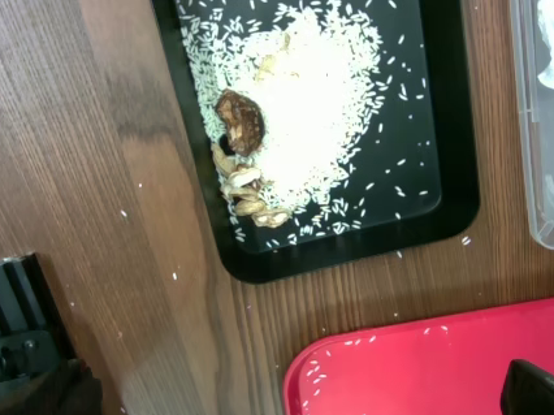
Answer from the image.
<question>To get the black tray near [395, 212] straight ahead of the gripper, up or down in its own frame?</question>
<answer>Down</answer>
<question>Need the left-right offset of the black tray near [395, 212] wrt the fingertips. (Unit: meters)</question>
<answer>Right by 0.076 m</answer>
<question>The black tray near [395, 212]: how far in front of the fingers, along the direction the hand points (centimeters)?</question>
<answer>24.1 cm</answer>
